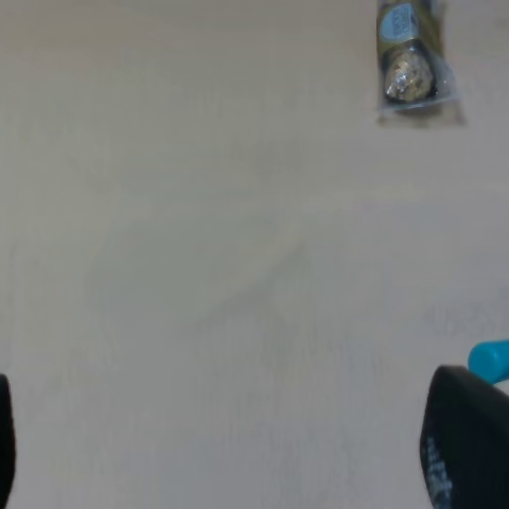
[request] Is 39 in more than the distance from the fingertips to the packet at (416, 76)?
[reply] Yes
